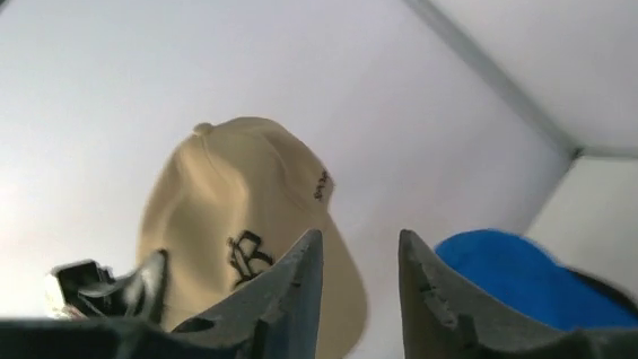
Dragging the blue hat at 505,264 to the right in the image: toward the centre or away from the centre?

away from the centre

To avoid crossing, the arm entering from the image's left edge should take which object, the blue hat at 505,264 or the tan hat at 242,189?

the tan hat

